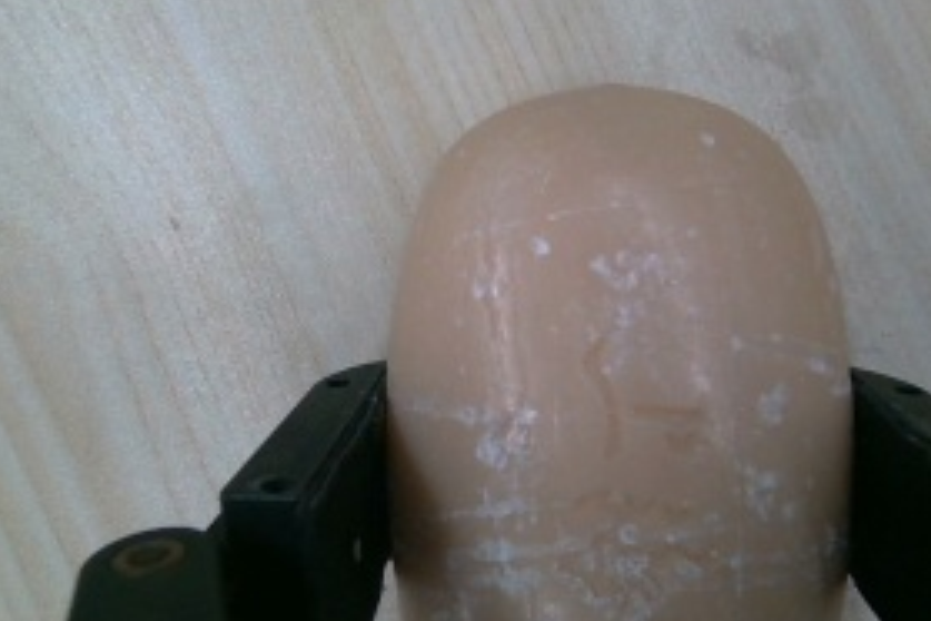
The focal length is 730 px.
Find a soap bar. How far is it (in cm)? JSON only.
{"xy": [622, 368], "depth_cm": 7.0}
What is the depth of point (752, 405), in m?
0.072
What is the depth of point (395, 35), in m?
0.105
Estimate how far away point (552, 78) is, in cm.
10.6
